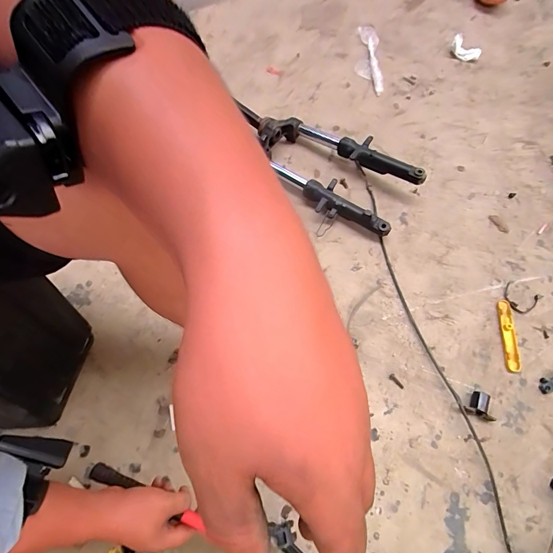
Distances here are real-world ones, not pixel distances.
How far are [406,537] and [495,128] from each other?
39.15 inches

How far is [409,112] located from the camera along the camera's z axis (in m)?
0.954

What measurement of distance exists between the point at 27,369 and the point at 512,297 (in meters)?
0.918

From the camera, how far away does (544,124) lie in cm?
92.5

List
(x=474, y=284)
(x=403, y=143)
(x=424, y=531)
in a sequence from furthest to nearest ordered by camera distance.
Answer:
(x=403, y=143) → (x=474, y=284) → (x=424, y=531)

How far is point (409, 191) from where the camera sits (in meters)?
0.839

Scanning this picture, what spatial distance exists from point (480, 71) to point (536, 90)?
0.529 feet

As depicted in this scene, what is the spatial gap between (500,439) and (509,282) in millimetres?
336

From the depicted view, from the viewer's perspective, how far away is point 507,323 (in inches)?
27.07

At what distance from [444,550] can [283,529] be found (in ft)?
0.921

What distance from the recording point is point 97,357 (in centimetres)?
71.6

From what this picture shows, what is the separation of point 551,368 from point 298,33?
1119mm

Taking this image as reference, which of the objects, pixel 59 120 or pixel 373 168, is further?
pixel 373 168

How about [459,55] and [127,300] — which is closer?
[127,300]

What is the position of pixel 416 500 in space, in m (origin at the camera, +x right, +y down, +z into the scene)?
(0.247, 0.395, 0.559)

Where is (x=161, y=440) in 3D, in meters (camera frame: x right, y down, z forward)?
(-0.214, 0.310, 0.636)

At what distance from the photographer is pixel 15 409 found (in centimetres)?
53.5

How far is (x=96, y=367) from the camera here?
0.704 m

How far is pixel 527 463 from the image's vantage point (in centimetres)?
57.4

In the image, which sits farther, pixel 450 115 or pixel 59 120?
pixel 450 115

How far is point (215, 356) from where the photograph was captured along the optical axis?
11.5 centimetres

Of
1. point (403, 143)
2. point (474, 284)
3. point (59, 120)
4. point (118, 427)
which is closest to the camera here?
point (59, 120)

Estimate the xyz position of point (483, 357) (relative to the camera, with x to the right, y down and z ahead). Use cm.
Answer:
(42.2, 16.8, 66.3)
